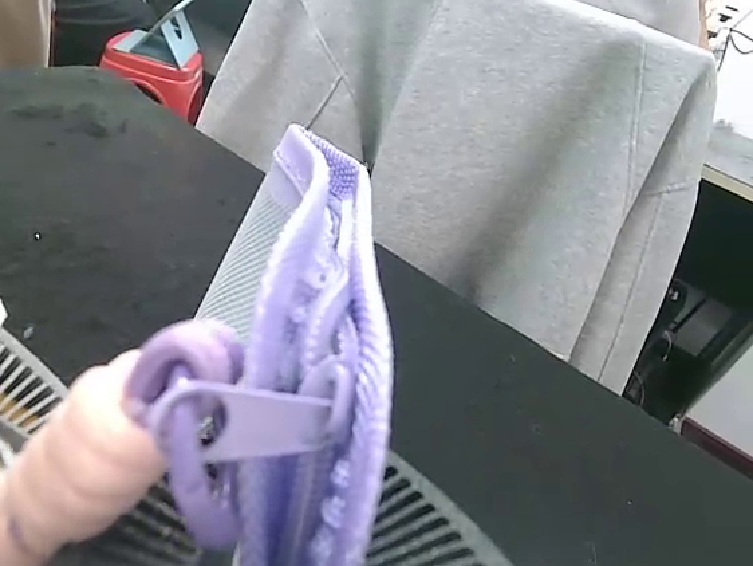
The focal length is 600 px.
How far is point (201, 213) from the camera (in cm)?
52.1
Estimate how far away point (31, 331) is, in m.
0.368
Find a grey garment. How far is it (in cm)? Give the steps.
Position in the image: (531, 133)
Edges: (241, 26), (684, 232)
Size in the image = sqrt((684 - 241)^2 + (232 - 26)^2) = 489 px
Physical size ≈ 51.6 cm
Depth = focal length * physical size / size in the image = 600 * 51.6 / 489 = 63.3 cm
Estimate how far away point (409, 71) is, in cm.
63.0
